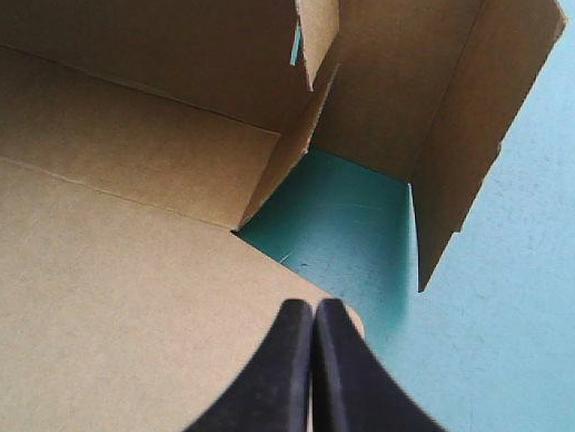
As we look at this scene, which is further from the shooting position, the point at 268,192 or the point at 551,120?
the point at 551,120

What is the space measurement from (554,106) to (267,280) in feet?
0.980

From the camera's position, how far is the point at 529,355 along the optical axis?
32.8 centimetres

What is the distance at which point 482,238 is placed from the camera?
37.3 centimetres

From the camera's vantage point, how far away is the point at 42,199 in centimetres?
35.3

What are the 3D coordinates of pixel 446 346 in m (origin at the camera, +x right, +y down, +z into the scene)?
(0.094, 0.077, 0.326)

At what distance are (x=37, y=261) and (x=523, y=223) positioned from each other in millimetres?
317

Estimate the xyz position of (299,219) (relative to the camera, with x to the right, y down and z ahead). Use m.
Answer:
(0.008, 0.003, 0.369)

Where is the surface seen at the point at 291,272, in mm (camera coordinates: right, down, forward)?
(3, 35, 342)

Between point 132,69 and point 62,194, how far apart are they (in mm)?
102

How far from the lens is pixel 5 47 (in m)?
0.427

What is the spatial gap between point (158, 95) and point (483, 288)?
10.48 inches

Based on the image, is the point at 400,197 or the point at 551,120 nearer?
the point at 400,197

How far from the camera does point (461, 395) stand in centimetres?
31.0

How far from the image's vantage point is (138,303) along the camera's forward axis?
321mm

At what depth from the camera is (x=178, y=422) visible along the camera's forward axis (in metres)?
0.285

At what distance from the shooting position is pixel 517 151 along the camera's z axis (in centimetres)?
42.4

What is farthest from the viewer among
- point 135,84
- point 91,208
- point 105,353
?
point 135,84

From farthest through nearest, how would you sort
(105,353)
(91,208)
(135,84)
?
(135,84), (91,208), (105,353)

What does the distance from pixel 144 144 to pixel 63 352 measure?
0.496ft

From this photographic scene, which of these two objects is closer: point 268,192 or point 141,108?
point 268,192

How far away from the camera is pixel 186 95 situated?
1.302ft

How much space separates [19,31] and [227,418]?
0.401m
